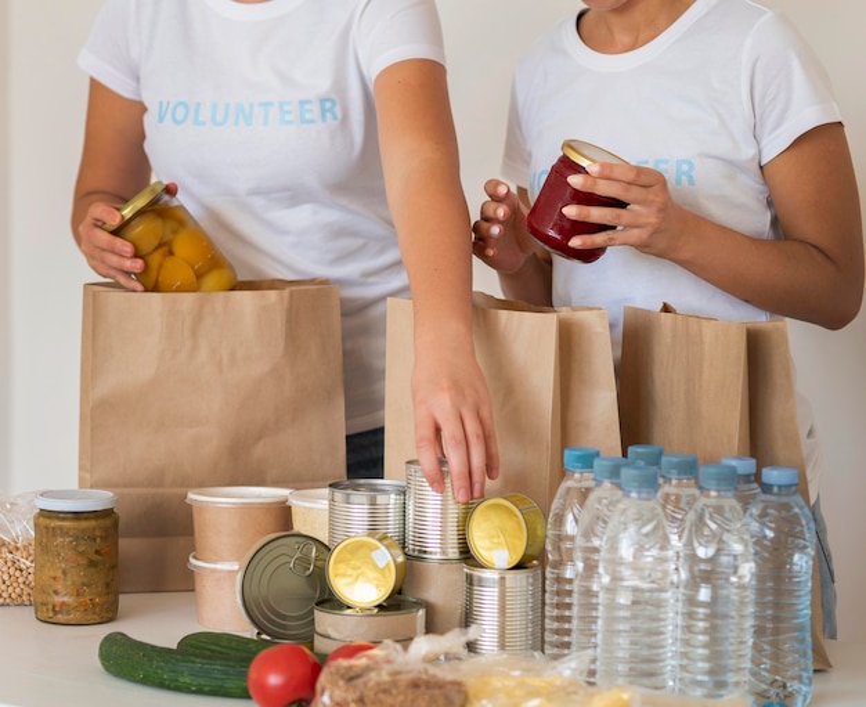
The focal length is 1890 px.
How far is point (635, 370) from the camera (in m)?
1.930
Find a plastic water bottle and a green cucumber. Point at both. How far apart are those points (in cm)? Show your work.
Plastic water bottle: pixel (715, 591), depth ~ 164.8 cm
Green cucumber: pixel (173, 667), depth ~ 172.9 cm
Difference across the image ~ 49.1 cm
Depth difference = 172.9 - 164.8 = 8.1 cm
Straight-line distance = sqrt(difference across the image**2 + depth difference**2) = sqrt(49.1**2 + 8.1**2) = 49.8 cm
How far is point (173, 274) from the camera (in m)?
2.048
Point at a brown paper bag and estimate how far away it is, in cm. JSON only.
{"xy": [714, 397], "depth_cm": 184.0}
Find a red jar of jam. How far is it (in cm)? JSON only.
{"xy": [565, 195], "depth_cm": 194.8}
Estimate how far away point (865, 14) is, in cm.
271.4
